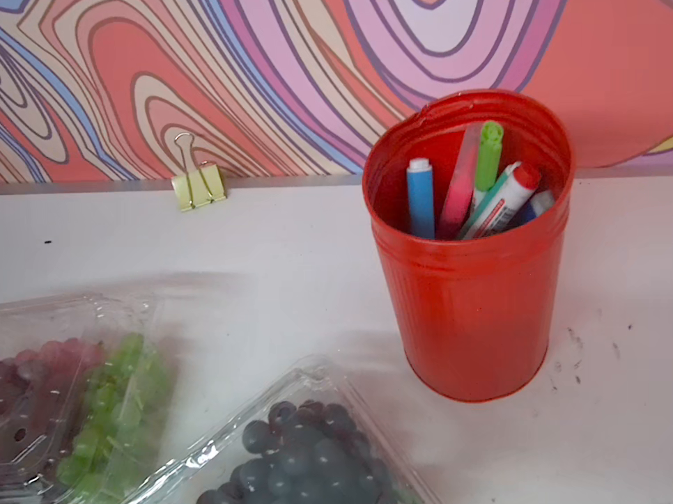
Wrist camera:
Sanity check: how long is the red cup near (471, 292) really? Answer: Around 17.8 centimetres
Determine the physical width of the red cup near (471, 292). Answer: Around 9.2 centimetres
